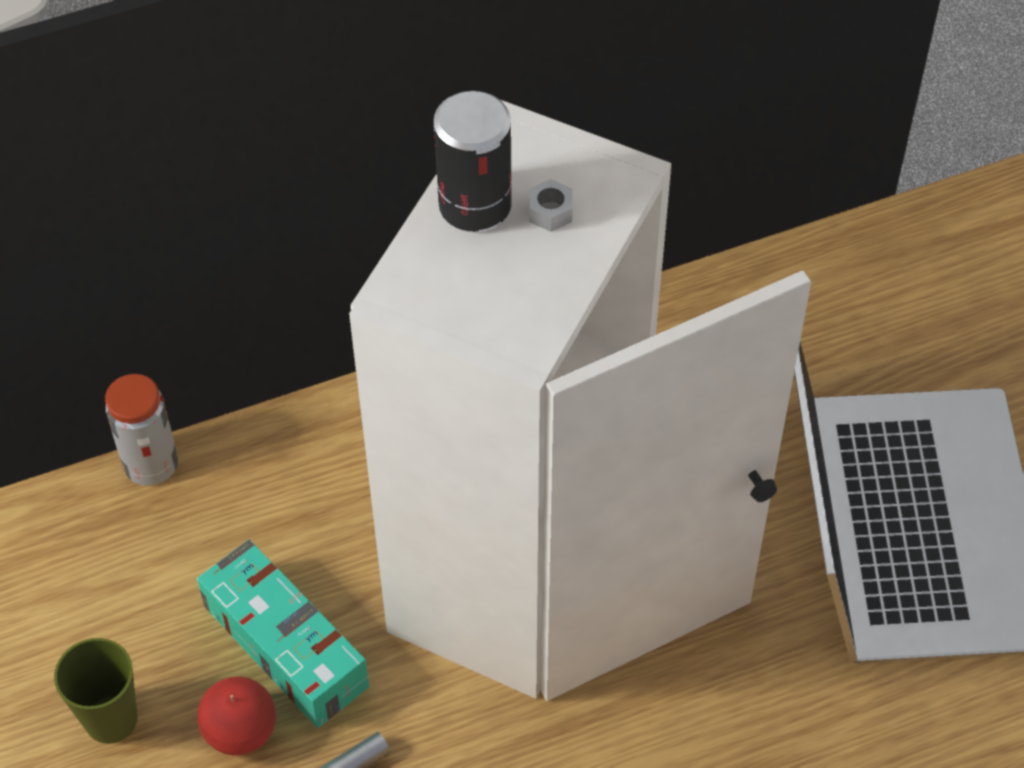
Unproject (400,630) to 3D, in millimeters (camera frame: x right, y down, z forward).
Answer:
(-123, 271, 2342)

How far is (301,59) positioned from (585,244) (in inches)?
27.72

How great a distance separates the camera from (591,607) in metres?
2.18

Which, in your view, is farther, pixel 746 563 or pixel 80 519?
pixel 80 519

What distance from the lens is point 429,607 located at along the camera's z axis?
7.413 ft

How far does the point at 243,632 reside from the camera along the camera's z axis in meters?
2.30

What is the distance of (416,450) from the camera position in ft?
6.55

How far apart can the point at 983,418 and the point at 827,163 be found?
678 millimetres

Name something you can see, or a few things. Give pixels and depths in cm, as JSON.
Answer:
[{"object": "box", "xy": [284, 633], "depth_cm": 228.6}, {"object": "cup", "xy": [97, 684], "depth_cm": 229.3}]

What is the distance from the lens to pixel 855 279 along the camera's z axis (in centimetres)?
262.8

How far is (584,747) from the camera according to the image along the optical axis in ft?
7.50

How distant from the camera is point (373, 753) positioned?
88.89 inches

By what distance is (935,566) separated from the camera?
239.1 centimetres

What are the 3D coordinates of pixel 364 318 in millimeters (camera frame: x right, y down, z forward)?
(-128, -57, 1852)

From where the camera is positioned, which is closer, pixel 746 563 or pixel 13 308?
pixel 746 563

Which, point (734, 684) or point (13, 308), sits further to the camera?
point (13, 308)

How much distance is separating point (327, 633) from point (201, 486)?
286 mm

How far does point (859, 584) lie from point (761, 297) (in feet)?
2.04
